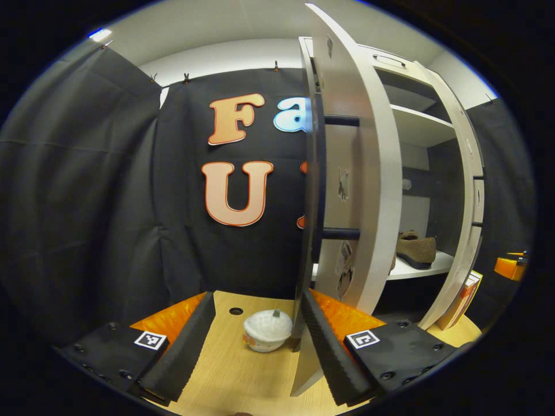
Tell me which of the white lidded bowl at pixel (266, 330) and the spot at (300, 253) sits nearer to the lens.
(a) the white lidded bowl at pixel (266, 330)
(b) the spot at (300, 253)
a
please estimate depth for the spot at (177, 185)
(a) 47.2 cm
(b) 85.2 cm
b
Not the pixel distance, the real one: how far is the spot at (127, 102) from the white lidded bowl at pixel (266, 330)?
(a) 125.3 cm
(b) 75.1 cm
a
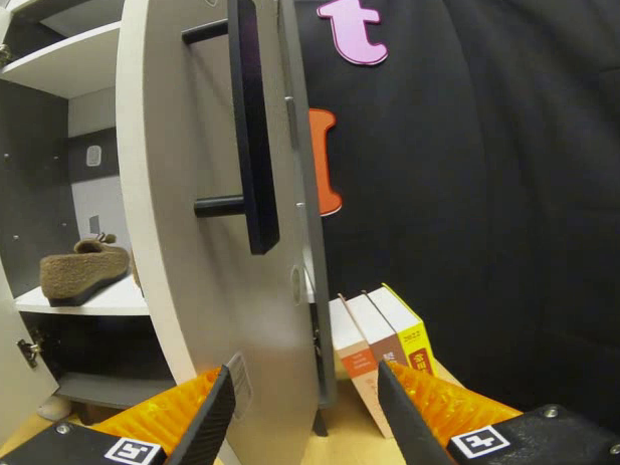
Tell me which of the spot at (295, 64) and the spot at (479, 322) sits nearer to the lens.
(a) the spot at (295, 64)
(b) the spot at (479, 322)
a
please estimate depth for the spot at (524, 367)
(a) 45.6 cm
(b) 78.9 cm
b
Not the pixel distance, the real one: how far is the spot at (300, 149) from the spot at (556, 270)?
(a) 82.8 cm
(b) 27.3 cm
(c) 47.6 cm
a
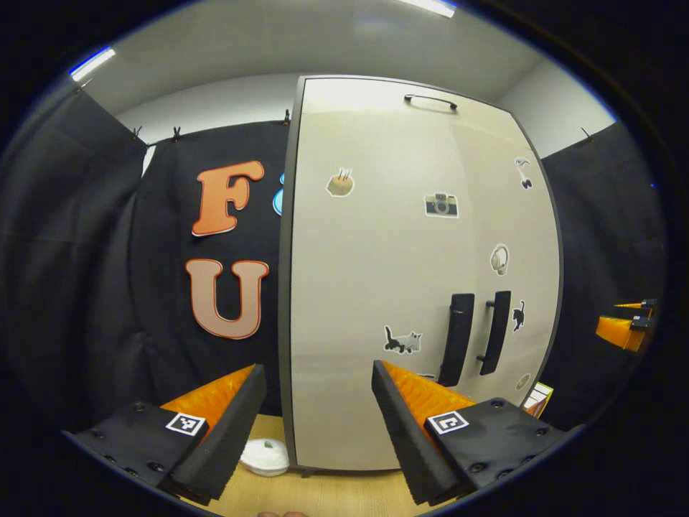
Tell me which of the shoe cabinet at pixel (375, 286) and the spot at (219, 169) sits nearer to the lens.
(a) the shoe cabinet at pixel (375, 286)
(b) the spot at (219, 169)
a
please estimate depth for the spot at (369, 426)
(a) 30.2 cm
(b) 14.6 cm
a
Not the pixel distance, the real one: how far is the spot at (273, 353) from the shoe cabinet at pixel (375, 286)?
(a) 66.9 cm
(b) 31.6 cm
a
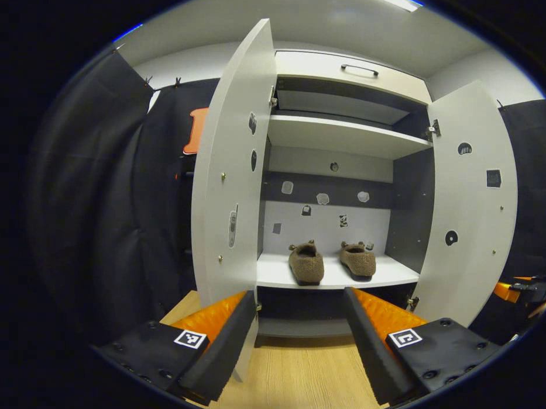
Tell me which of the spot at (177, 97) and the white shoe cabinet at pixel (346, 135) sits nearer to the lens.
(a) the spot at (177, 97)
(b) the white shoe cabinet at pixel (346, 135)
b
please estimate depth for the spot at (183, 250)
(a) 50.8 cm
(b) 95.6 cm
b
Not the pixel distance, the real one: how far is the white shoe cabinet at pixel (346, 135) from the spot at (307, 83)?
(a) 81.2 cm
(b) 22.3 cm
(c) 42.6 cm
b
